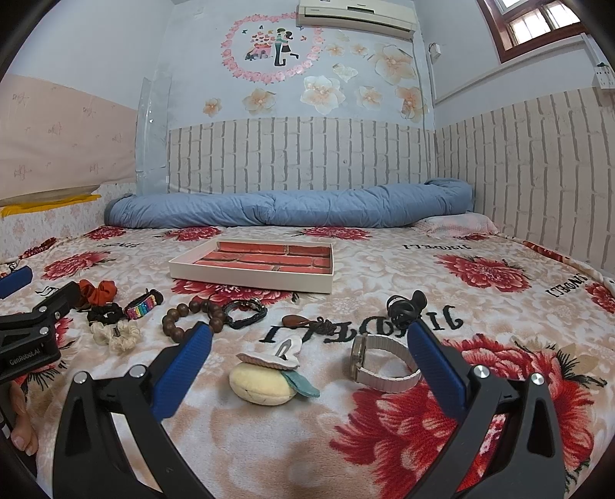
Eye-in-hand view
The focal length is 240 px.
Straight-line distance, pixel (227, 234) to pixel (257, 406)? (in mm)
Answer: The 3D distance between pixel (227, 234) and pixel (257, 406) comes to 768 millimeters.
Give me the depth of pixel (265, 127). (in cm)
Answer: The range from the camera to pixel (265, 127) is 131.8 centimeters.
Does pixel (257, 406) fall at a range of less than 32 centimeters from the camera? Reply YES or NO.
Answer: YES
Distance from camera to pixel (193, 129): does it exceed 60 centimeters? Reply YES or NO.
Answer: YES
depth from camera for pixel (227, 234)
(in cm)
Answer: Pixel (227, 234) sits 85.4 centimeters from the camera.
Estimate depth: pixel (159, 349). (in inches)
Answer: In this image, the depth of pixel (159, 349) is roughly 8.6 inches.
